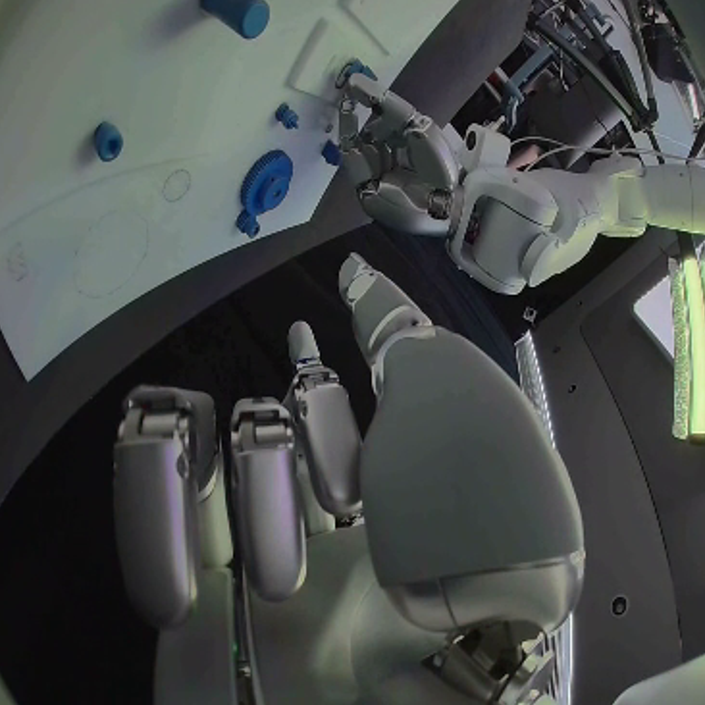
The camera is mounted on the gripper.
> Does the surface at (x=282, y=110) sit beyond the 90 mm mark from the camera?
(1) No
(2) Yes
2
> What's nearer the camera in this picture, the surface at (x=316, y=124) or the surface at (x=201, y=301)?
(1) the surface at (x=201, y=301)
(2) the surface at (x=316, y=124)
2
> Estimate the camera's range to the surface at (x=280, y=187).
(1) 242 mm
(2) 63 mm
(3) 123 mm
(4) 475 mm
1
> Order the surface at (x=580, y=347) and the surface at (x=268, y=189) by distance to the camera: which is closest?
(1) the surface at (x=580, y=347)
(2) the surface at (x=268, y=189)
2
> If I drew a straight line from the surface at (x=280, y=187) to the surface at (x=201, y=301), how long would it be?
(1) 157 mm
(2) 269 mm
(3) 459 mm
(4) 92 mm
1
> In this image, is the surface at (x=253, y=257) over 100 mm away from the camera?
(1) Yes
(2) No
1
